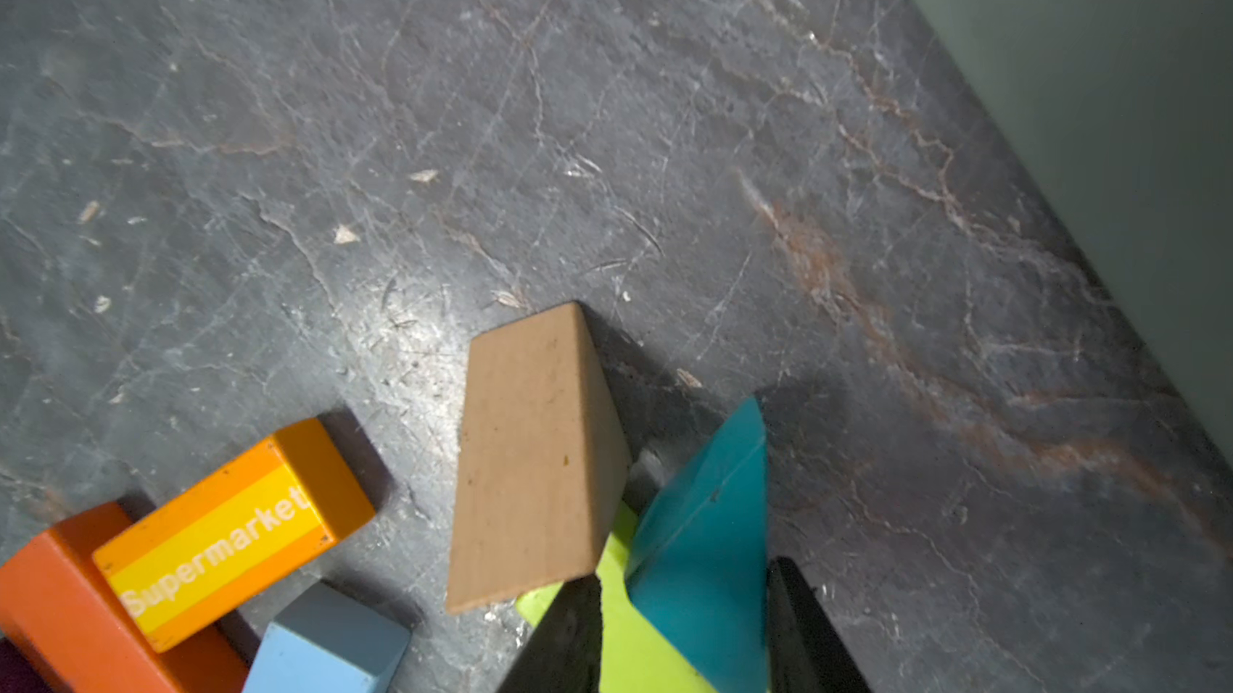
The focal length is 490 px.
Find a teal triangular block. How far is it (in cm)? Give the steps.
Pixel: (698, 561)
Opposite edges: (629, 565), (766, 565)
Size in pixels = 766 − 629 = 137 px
Real size ≈ 2.6 cm
Distance from the camera = focal length × real size / size in pixels = 490 × 2.6 / 137 = 9.3 cm
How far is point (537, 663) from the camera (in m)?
0.07
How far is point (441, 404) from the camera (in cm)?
12.2
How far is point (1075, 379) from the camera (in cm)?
11.4
